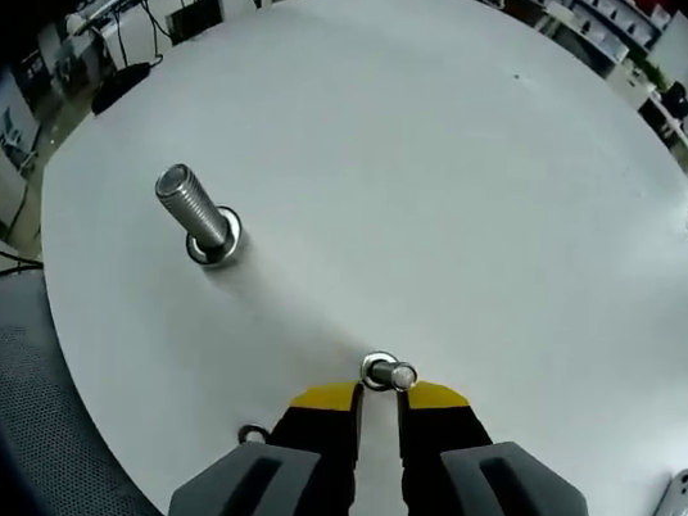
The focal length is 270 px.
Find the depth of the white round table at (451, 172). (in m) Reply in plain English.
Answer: Somewhere near 0.184 m.
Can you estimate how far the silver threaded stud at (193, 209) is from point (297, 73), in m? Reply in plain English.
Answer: Approximately 0.207 m.
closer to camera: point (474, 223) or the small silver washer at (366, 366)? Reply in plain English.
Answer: The small silver washer at (366, 366) is the nearer one.
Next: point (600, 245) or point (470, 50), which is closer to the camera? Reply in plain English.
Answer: point (600, 245)
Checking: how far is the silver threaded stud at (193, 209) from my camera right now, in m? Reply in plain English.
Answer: Roughly 0.109 m from the viewpoint.
